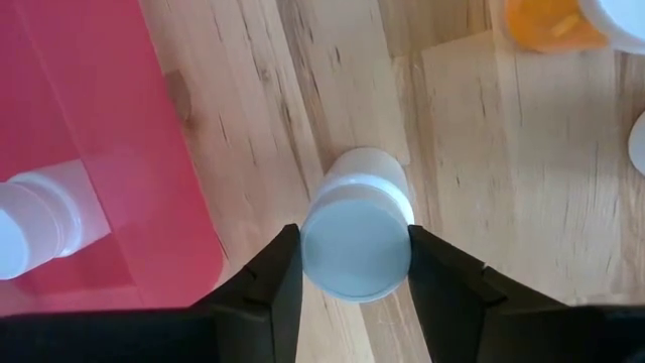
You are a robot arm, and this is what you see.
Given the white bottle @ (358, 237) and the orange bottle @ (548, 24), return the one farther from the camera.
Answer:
The orange bottle.
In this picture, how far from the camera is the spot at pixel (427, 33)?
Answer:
14.2 cm.
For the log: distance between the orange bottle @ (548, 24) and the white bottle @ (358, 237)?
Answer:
10.5 cm.
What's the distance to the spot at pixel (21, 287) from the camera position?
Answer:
23.0 cm.
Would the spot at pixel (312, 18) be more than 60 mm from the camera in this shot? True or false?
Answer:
True.
